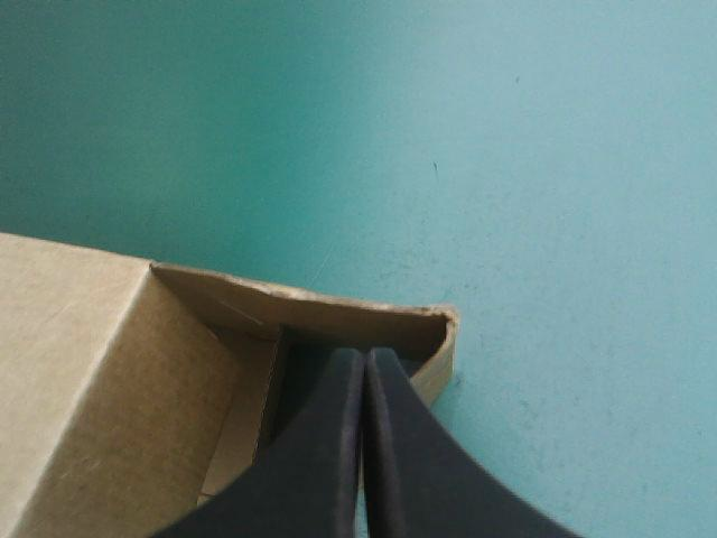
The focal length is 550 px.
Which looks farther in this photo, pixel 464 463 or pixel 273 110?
pixel 273 110

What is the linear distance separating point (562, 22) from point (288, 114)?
8.36 inches

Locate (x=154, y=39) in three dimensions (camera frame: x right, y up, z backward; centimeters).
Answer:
(-16.8, 16.8, -46.2)

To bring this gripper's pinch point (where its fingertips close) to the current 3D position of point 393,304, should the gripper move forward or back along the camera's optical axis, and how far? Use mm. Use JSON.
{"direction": "forward", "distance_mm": 236}

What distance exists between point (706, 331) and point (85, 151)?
1.462 ft

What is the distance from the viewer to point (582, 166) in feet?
1.213

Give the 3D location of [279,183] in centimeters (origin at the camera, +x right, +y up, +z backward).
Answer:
(-5.6, 4.3, -40.0)

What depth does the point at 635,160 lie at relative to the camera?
14.39 inches

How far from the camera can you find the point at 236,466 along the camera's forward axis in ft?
1.076

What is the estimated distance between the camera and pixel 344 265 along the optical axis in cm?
37.3

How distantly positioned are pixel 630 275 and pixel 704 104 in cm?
13.1

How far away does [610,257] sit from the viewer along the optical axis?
348 mm

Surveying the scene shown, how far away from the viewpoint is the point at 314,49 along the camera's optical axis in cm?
43.5

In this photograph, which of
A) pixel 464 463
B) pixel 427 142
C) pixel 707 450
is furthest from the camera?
pixel 427 142

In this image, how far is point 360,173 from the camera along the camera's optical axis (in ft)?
1.290

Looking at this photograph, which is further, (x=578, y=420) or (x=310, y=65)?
(x=310, y=65)

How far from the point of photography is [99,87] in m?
0.453

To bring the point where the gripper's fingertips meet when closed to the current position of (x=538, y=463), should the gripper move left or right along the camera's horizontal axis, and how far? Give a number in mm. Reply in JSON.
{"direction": "right", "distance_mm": 101}

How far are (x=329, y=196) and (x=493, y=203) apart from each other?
0.112 metres

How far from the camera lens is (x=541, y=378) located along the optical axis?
331mm

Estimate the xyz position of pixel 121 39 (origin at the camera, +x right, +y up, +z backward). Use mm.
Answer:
(-197, 170, -467)

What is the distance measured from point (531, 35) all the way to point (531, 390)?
9.98 inches

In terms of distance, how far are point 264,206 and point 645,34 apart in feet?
0.971

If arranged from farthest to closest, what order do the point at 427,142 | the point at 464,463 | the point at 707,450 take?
the point at 427,142 > the point at 707,450 > the point at 464,463

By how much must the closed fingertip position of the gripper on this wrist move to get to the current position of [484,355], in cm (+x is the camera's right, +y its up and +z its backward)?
(7.7, -3.7, -21.7)

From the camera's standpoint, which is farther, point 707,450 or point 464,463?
point 707,450

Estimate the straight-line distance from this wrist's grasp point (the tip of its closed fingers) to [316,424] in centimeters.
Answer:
3.7
